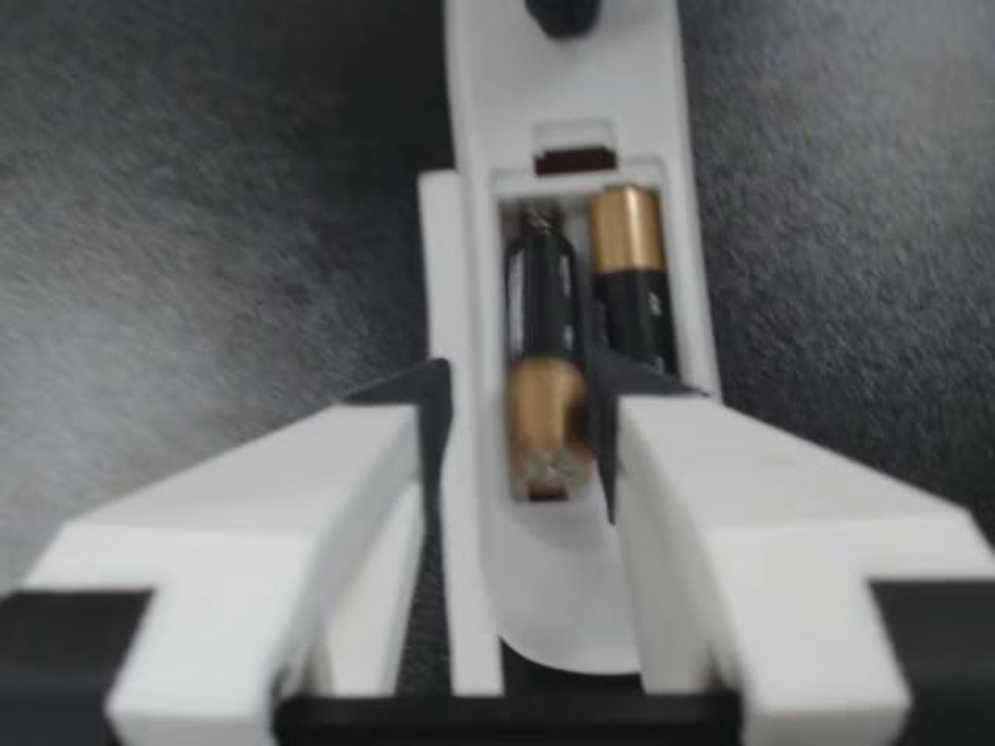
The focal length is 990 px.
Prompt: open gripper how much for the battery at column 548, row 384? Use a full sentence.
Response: From the image, the width of the battery at column 548, row 384 is estimated at 1.3 centimetres.

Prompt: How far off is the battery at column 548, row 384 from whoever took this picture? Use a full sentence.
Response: The distance between the lens and the battery at column 548, row 384 is 16.8 centimetres.

